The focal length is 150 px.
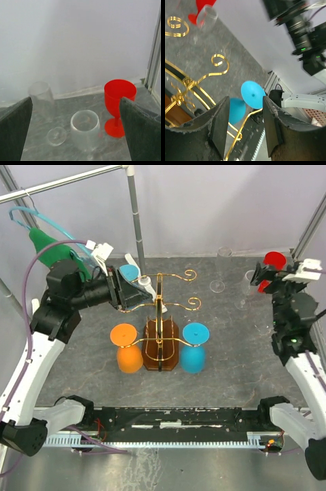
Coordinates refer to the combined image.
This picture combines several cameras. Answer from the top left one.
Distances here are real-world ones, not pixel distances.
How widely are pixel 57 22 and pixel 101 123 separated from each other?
35.6 cm

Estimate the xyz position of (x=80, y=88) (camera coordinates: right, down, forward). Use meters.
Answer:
(-0.002, 0.033, 0.638)

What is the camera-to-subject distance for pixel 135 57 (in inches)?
23.60

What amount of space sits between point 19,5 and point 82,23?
0.189 meters

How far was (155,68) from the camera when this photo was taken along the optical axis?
2.000ft

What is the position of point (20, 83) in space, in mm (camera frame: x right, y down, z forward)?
(-230, 11, 578)

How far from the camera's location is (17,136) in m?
0.110

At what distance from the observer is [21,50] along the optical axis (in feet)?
1.650

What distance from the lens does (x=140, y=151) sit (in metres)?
0.100

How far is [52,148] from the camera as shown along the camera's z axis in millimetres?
462

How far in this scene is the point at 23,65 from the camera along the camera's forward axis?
21.09 inches

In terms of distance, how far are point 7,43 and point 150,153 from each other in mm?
510

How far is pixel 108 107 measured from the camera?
410 mm

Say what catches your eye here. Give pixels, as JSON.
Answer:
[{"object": "red glass", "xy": [113, 102]}]

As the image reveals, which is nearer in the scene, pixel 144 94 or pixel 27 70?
pixel 27 70

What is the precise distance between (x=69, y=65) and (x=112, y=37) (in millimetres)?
178

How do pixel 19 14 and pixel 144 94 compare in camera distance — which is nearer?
pixel 19 14

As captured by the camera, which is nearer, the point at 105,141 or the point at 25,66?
the point at 105,141
